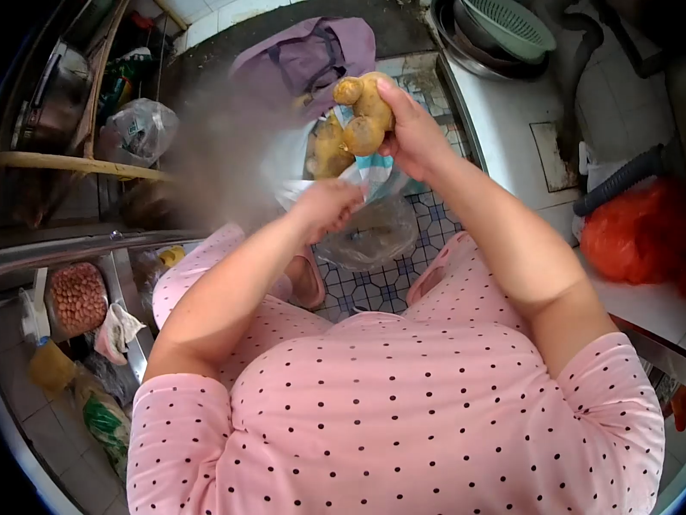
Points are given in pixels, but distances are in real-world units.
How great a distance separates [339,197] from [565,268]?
285 millimetres

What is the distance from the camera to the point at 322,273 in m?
0.745

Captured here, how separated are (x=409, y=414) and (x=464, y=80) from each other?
74.2 cm

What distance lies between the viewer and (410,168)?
0.932 feet

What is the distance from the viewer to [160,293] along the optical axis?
0.310 metres

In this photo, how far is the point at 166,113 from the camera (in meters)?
0.457

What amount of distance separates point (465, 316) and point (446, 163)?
20.4cm

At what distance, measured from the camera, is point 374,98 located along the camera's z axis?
23.8cm

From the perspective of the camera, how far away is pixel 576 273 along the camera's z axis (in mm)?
189

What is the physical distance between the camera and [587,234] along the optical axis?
33.6 centimetres

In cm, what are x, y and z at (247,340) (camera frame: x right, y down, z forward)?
(-13.4, 11.4, 34.1)

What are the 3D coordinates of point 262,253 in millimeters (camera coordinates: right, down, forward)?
(-90, -4, 288)

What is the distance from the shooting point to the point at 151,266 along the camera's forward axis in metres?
0.566

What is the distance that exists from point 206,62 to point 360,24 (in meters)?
0.539

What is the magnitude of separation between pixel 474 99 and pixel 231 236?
26.19 inches

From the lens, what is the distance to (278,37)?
42.2cm

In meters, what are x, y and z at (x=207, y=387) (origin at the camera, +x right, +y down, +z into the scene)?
(-0.118, 0.109, 0.184)

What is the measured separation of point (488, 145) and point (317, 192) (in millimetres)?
499
